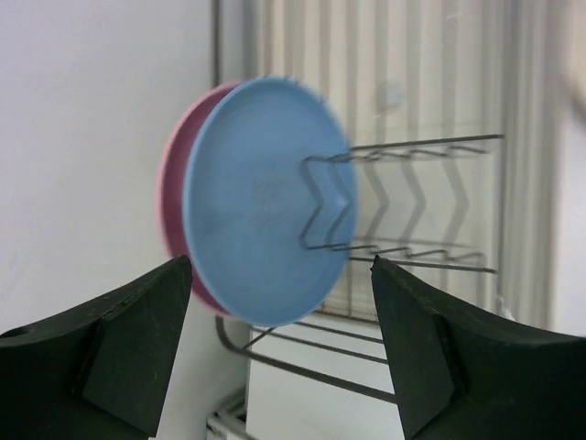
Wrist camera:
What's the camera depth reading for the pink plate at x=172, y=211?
239 mm
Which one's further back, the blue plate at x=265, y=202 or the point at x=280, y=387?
the point at x=280, y=387
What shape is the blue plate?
The blue plate is round.
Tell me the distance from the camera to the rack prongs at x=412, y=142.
358 mm
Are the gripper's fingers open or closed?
The gripper's fingers are open, with a wide gap between them.
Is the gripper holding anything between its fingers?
No, there is nothing gripped between its fingers.
